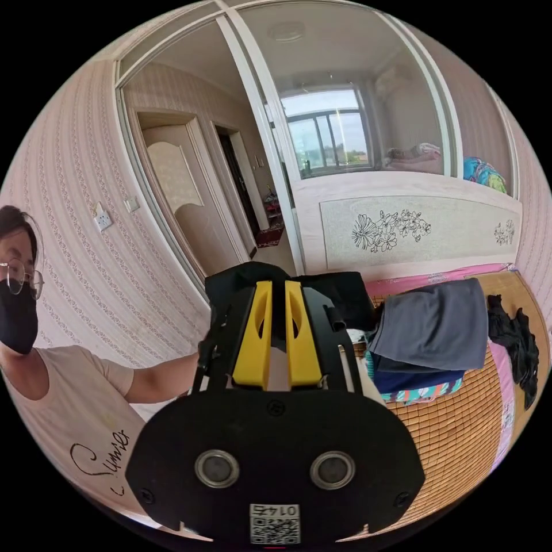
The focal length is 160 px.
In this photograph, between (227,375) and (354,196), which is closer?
(227,375)

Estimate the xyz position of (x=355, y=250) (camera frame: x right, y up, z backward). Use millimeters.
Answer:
(265, 99, -497)

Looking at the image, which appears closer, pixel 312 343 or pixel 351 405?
pixel 351 405

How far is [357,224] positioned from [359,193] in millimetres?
96

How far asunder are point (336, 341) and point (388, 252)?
1.814ft

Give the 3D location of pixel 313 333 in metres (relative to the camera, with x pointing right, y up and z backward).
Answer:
(0.018, -0.026, -0.076)

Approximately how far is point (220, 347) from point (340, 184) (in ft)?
1.579

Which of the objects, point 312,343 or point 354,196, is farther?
point 354,196

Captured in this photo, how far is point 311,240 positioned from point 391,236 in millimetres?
269

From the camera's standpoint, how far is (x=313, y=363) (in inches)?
2.50

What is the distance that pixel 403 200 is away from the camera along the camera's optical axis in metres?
0.357

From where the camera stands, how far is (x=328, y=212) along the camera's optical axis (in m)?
0.440

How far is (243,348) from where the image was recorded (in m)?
0.070

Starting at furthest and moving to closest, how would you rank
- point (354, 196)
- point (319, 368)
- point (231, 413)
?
point (354, 196)
point (319, 368)
point (231, 413)

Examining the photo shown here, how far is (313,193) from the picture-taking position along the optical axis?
1.367 feet

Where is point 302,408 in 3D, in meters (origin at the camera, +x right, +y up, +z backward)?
(0.009, -0.042, -0.042)

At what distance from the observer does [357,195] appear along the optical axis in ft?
1.280

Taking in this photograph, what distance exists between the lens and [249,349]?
7.0 cm

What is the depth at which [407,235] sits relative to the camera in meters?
0.419

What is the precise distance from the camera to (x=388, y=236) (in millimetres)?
440

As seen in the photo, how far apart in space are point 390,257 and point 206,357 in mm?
616

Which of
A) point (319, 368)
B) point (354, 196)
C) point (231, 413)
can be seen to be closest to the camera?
point (231, 413)

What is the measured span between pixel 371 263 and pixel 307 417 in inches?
23.04
